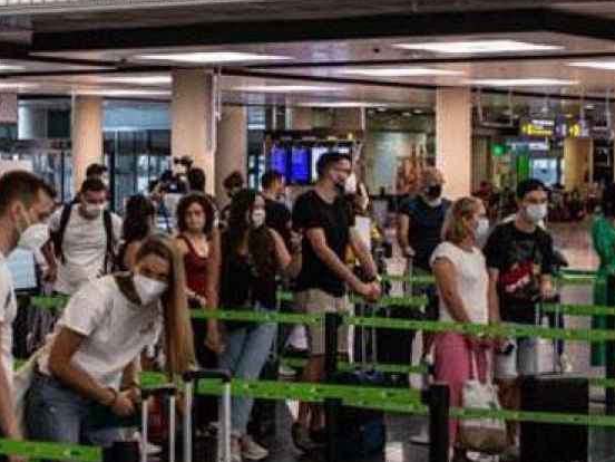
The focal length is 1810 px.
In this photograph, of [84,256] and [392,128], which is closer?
[84,256]

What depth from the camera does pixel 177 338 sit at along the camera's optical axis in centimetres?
653

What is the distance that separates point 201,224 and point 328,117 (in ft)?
132

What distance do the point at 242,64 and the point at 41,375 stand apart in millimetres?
19914

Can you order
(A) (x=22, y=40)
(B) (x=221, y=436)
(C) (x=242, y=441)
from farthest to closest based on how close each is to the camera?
1. (A) (x=22, y=40)
2. (C) (x=242, y=441)
3. (B) (x=221, y=436)

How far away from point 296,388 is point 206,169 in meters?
18.1

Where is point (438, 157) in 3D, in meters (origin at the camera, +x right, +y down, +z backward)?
(2.49, -1.40, -34.99)

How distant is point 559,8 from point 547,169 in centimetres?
3816

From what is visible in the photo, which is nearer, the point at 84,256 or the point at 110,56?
the point at 84,256

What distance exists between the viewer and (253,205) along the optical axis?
12.0 metres

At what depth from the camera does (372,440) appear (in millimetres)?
11707

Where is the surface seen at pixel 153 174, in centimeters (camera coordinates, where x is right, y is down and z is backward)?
(-416, -152, -4859)

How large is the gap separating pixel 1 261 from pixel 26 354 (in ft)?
26.5

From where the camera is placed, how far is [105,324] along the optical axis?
662 centimetres

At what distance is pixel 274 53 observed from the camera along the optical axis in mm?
23356

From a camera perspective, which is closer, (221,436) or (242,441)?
(221,436)

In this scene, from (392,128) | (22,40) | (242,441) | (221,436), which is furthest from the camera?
(392,128)

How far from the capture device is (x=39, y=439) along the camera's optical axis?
6.76 meters

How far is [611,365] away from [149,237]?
29.5ft

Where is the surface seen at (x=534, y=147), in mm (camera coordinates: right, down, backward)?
(6834, -2528, -55715)

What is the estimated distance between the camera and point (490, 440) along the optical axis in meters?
10.5

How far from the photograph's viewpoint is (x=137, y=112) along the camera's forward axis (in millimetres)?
47980

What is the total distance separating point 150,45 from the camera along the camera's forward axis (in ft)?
73.1
